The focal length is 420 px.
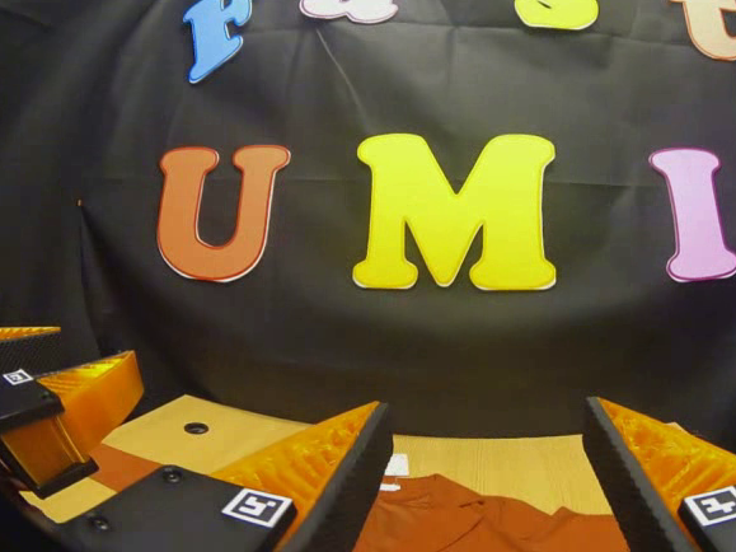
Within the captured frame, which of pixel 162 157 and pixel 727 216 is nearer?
pixel 727 216

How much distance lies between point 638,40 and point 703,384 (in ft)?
2.91

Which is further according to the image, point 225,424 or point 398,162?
point 225,424

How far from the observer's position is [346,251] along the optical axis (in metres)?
0.75

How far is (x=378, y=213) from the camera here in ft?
2.39

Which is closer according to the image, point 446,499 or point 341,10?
point 446,499

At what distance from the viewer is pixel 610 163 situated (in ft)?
2.07

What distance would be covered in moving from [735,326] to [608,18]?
832 millimetres

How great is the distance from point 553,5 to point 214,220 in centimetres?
89.4

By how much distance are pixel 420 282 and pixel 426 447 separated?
0.37 metres

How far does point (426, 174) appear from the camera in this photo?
0.70 m

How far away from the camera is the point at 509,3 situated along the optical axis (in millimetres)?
654

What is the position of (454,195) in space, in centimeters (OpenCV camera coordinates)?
(15.0, -16.1, 69.5)

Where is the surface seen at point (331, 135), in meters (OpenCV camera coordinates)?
(-0.083, -0.300, 0.748)

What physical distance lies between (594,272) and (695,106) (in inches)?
19.07

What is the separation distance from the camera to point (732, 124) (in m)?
0.55

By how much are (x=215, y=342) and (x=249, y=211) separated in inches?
12.69

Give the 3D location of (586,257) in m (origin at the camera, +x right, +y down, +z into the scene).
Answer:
(0.384, -0.031, 0.649)

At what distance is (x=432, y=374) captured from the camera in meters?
0.74

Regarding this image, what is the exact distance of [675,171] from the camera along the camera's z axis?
59.5 cm

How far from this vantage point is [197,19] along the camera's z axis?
2.514 feet
